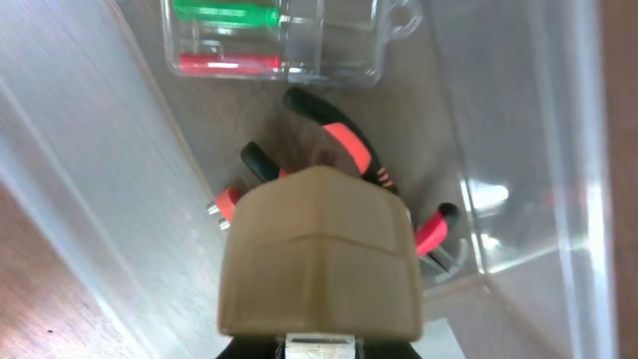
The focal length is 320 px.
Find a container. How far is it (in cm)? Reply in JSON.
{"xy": [309, 41], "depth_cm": 18.6}
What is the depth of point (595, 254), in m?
0.237
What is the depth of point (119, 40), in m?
0.185
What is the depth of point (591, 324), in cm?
25.9
